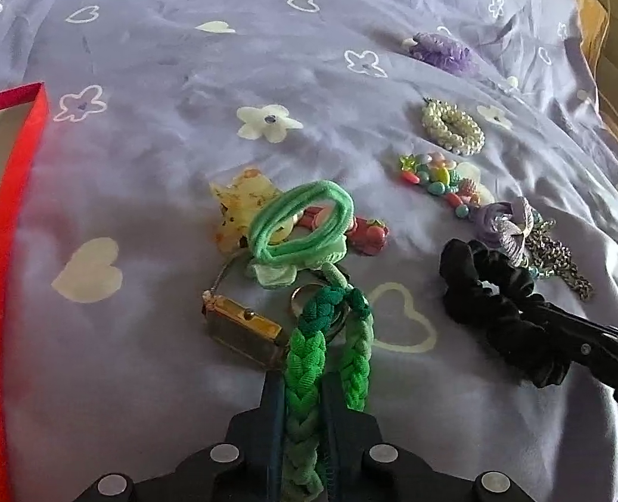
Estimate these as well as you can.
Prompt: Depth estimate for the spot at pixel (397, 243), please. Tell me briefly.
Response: 19.3 cm from the camera.

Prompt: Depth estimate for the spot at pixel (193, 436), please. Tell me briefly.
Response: 11.2 cm from the camera.

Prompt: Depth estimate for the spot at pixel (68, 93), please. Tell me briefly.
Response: 22.2 cm from the camera.

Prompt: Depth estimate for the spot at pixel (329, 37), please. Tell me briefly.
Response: 33.4 cm from the camera.

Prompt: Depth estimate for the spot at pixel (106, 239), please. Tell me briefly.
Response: 15.8 cm from the camera.

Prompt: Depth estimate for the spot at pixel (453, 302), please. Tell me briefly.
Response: 16.4 cm from the camera.

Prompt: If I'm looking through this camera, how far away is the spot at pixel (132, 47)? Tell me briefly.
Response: Looks like 25.5 cm.

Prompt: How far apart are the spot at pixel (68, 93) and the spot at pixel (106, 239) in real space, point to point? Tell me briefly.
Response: roughly 16.2 cm

